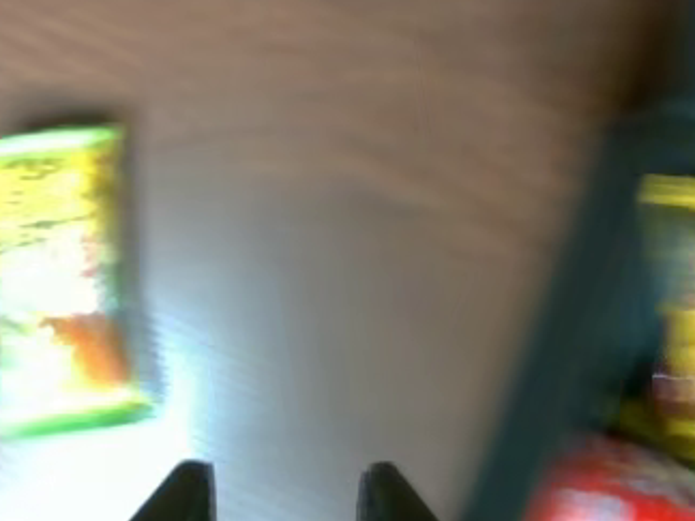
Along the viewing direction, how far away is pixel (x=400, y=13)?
283mm
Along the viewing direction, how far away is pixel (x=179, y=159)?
288mm
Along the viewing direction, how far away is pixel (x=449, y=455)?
303mm
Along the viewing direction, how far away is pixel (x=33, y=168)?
265mm
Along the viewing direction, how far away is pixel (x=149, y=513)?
75mm
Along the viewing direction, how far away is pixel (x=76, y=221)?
269mm
